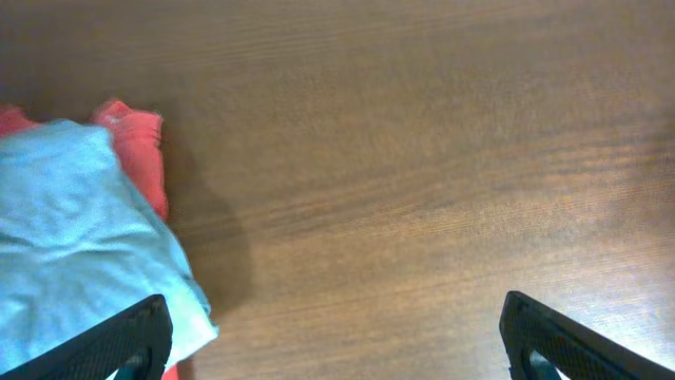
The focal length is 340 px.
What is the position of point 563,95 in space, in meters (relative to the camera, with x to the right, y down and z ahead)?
(0.207, -0.088, 0.311)

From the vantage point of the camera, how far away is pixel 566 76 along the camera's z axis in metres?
0.316

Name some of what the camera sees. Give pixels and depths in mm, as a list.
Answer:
- bunched grey-blue shirt (74, 243): 228 mm
- small red shirt (138, 149): 274 mm

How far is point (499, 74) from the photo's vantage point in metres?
0.318

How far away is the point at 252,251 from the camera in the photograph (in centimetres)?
28.2

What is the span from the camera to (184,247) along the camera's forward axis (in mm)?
284

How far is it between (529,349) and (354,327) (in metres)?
0.200

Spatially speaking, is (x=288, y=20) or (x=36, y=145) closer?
(x=36, y=145)

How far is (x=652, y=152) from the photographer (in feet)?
0.972

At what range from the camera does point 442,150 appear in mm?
301

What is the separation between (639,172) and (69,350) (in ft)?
1.274

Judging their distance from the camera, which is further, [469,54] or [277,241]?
[469,54]

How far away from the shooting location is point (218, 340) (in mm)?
266

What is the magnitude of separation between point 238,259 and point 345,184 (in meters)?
0.108

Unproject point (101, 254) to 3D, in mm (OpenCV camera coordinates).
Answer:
(-158, 43, 227)

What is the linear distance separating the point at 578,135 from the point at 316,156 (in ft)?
0.765

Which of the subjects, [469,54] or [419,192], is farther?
[469,54]

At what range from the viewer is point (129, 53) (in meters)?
0.332
